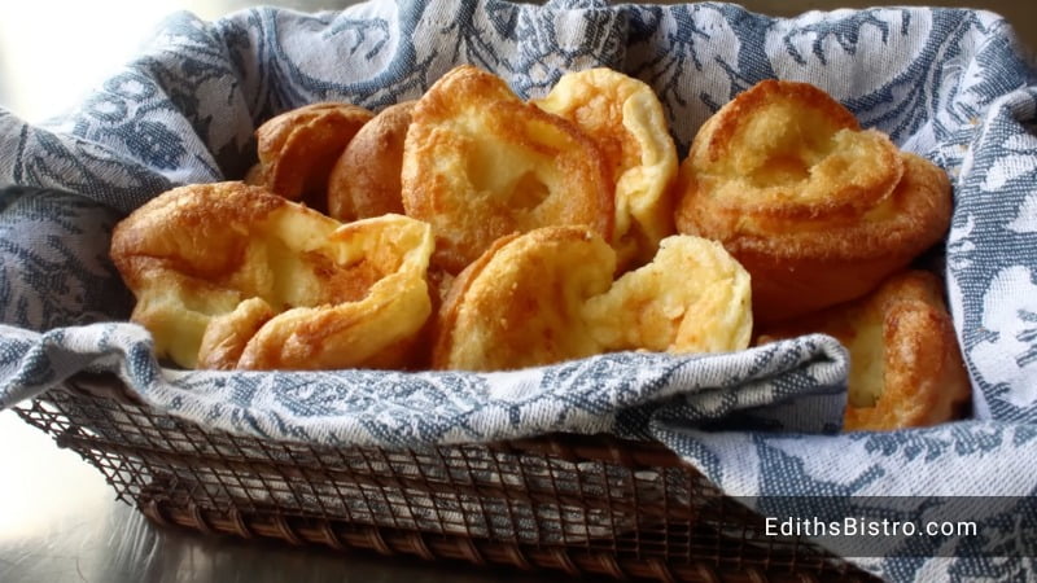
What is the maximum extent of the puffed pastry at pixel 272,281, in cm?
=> 9.3 centimeters
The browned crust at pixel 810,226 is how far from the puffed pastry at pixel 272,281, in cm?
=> 15.9 centimeters
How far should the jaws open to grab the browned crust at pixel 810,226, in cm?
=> 7.7 centimeters
